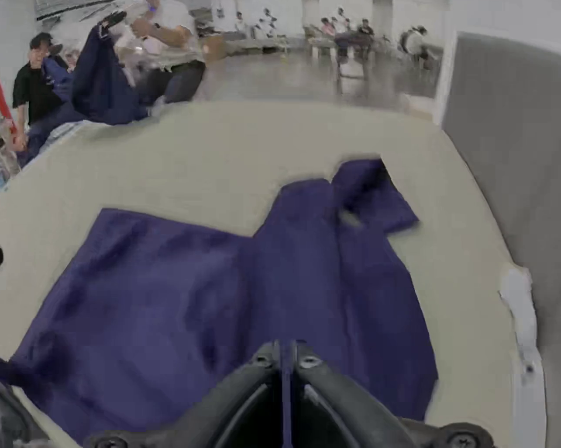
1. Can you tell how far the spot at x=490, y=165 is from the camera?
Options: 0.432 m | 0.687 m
0.432 m
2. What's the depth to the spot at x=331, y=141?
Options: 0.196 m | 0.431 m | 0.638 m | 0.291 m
0.638 m
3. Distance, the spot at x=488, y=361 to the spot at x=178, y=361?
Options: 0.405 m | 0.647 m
0.405 m
